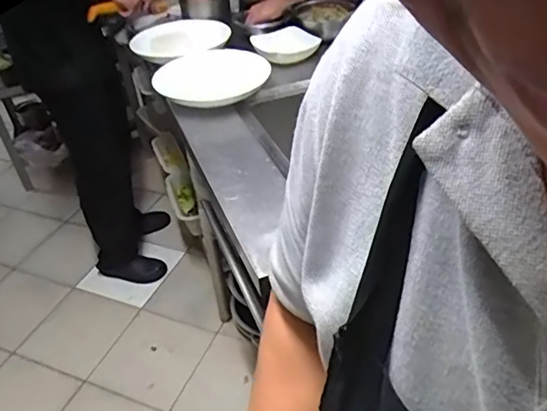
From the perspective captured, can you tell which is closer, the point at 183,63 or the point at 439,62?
the point at 439,62

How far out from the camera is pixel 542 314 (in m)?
0.154

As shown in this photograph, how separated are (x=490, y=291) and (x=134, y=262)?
5.701 ft

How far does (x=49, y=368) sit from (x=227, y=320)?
54.8 centimetres

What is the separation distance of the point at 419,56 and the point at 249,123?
83.7 centimetres

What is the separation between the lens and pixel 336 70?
26.0cm

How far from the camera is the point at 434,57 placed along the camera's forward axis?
18.7 centimetres

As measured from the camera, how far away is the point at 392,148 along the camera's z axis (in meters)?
0.227

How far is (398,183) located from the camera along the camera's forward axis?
0.213 metres

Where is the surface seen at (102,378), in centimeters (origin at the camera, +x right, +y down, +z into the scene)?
(-51.1, 51.8, 154.0)

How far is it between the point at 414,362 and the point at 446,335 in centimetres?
2.1

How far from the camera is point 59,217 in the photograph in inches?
81.45

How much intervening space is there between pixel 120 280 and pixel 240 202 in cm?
113.7

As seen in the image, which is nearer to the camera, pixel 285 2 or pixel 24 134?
pixel 285 2

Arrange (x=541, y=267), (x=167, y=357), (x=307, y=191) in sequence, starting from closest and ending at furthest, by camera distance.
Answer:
(x=541, y=267) → (x=307, y=191) → (x=167, y=357)

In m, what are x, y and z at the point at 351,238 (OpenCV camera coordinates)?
(0.038, 0.016, 0.255)

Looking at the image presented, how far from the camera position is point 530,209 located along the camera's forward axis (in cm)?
16.0

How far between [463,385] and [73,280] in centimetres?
210.1

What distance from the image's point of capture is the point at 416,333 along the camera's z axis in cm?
21.0

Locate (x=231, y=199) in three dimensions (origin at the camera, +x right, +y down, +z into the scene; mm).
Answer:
(-68, -9, 829)

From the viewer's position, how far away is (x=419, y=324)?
0.209 metres

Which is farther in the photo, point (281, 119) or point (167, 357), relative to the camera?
point (167, 357)

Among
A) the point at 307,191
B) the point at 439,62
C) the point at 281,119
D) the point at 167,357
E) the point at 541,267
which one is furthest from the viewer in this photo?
the point at 167,357
